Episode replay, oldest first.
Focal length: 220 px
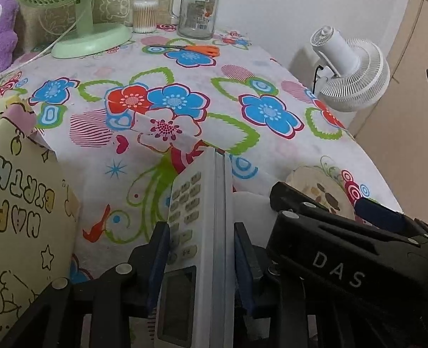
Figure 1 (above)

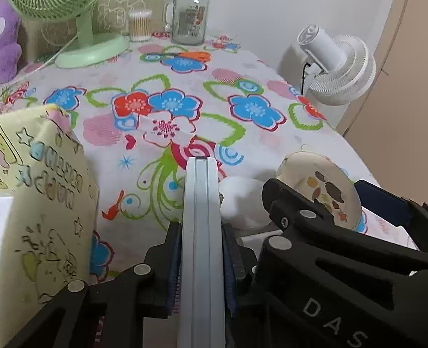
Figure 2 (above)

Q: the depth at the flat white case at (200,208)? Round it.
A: 12 cm
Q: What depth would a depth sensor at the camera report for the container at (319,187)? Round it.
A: 14 cm
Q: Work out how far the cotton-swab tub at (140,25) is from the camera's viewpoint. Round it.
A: 39 cm
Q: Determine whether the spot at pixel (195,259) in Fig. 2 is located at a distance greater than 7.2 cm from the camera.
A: Yes
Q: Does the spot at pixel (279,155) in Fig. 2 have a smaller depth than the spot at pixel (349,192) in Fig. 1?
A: No
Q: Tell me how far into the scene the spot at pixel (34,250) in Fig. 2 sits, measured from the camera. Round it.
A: 6 cm
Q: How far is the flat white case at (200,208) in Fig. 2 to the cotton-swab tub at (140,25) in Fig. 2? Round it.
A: 48 cm
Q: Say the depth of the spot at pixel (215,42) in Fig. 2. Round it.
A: 46 cm
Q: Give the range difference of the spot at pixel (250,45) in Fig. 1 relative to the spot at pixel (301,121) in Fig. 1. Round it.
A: 16 cm
